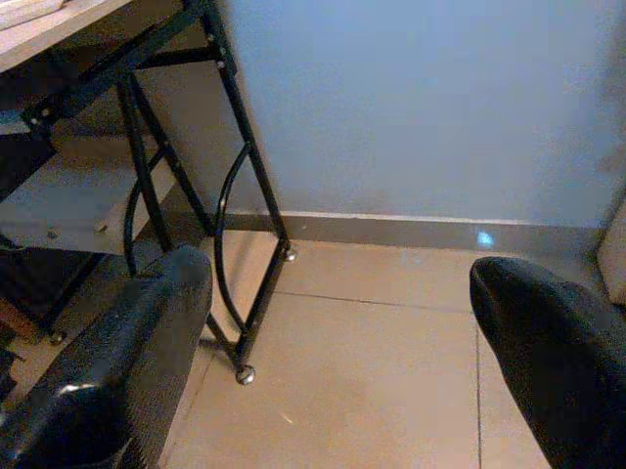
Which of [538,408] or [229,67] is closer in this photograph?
[538,408]

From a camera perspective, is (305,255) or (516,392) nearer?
(516,392)

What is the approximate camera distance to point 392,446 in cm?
73.0

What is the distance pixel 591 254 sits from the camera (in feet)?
2.894

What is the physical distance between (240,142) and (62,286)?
0.644 metres

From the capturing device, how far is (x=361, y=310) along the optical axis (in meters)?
0.924

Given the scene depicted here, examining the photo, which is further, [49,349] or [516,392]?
[49,349]

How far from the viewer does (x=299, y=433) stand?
78.3 cm

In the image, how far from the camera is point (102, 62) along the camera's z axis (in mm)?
456

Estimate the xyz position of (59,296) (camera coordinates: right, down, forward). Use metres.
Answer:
(-0.675, 0.172, 1.059)

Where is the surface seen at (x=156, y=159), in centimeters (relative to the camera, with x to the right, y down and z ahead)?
(-34.6, -16.1, 87.8)

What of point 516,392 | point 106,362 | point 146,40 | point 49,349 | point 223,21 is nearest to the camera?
point 106,362

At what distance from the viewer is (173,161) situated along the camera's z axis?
92.0 cm

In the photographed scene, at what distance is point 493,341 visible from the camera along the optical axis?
92mm

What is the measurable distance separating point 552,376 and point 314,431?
0.800 m

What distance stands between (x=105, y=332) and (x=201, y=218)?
1.031m

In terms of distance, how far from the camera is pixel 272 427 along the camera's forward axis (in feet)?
2.622

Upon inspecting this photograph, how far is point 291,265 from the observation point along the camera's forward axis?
107.2 cm

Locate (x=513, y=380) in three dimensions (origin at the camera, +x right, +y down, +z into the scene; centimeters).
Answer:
(4.3, 3.2, 8.4)

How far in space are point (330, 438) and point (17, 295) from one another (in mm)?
811

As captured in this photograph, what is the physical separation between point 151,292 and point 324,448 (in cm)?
79.6

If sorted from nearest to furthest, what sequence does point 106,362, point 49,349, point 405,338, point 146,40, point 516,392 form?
point 106,362 → point 516,392 → point 146,40 → point 405,338 → point 49,349

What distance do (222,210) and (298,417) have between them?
0.443 m
